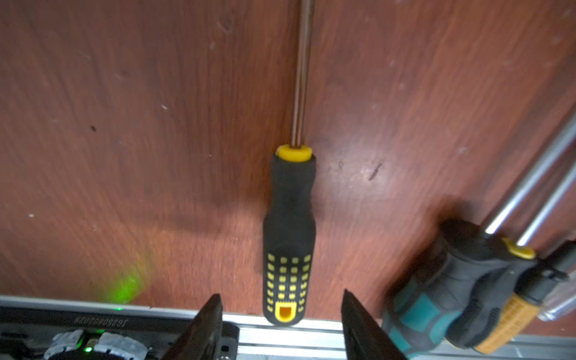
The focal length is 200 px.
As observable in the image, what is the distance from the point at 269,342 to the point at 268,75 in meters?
0.202

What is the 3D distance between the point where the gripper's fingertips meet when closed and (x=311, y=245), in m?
0.027

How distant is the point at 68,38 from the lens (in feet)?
0.225

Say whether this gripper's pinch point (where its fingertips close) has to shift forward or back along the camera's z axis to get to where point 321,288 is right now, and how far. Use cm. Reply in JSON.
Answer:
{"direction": "forward", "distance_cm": 4.8}

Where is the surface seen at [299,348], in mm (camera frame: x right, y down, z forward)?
(14, 145, 188)

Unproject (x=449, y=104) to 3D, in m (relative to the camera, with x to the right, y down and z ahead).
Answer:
(0.068, -0.030, 0.083)

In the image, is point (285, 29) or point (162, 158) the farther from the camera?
point (162, 158)

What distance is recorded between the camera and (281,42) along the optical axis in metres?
0.071

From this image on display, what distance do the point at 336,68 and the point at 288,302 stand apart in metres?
0.103

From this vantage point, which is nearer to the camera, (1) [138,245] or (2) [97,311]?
(1) [138,245]

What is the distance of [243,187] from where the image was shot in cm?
10.0

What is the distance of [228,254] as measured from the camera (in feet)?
0.406

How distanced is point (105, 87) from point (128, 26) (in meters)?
0.023

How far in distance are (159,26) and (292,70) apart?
0.153 ft

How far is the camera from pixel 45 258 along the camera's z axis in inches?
4.73

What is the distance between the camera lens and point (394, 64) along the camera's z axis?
7.5 centimetres

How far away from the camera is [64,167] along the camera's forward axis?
0.092 meters

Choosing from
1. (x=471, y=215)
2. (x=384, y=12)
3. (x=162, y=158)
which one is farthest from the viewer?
(x=471, y=215)

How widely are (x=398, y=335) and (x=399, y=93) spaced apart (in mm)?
137

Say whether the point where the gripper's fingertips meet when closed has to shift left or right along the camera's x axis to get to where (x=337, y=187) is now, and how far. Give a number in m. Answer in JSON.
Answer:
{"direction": "right", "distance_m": 0.026}

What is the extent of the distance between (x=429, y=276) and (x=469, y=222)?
0.116 ft

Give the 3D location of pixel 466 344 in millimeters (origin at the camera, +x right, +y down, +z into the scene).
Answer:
(126, 104, 138)

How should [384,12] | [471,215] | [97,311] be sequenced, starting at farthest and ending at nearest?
[97,311] > [471,215] > [384,12]

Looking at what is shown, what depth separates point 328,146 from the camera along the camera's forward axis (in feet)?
0.297

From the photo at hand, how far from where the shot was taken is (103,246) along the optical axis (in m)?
0.117

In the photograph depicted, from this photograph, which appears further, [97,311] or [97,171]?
[97,311]

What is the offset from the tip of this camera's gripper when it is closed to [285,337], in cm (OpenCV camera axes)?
(0.1, 7.8, 8.3)
